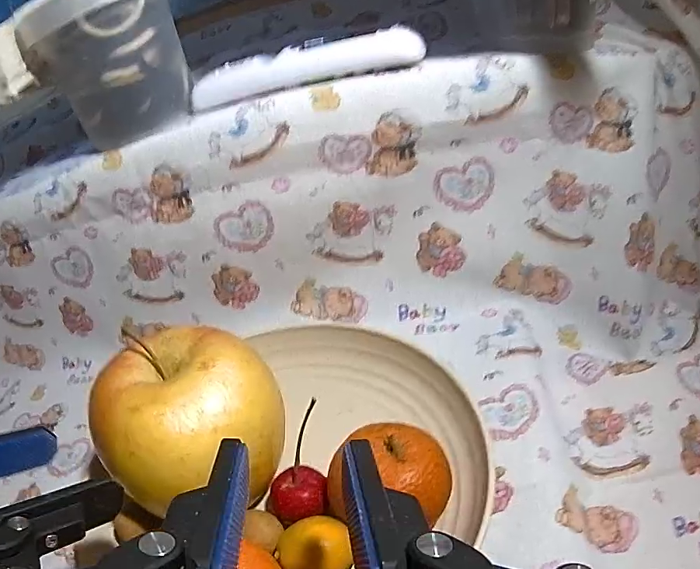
Between the big yellow apple at (x=186, y=417) and the bear-printed cloth at (x=568, y=287), the lens is nearest to the big yellow apple.
The distance between the camera and pixel (x=141, y=479) comes out to 6 in.
Looking through the camera, pixel (x=75, y=129) is about 13 in away.
In the depth comparison of pixel (x=677, y=356) and pixel (x=152, y=528), the closer one is pixel (x=152, y=528).
